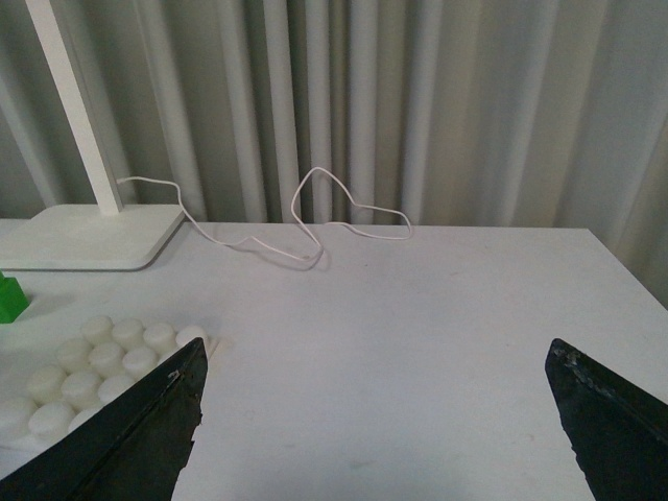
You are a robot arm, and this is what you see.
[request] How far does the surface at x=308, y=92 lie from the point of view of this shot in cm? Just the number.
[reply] 54.3
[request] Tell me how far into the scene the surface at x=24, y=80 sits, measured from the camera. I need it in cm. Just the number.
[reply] 57.6
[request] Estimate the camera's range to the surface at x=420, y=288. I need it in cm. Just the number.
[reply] 46.8
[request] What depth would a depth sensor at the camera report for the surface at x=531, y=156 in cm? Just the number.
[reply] 57.2
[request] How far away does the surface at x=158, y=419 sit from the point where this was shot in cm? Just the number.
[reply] 7.6
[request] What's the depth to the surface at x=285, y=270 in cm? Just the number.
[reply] 50.3
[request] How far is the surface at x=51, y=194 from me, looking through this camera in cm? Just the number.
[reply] 65.3
